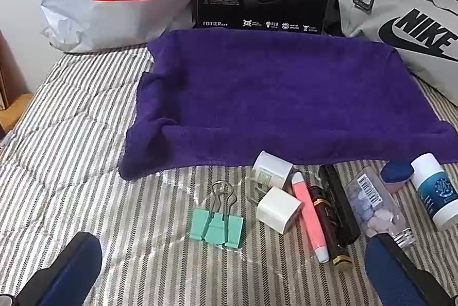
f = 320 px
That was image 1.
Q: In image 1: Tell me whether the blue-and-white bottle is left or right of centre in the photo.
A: right
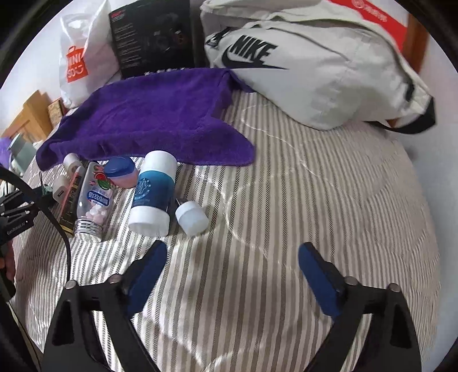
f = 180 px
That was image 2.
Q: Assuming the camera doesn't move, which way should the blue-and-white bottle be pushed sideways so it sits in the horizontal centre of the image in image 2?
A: right
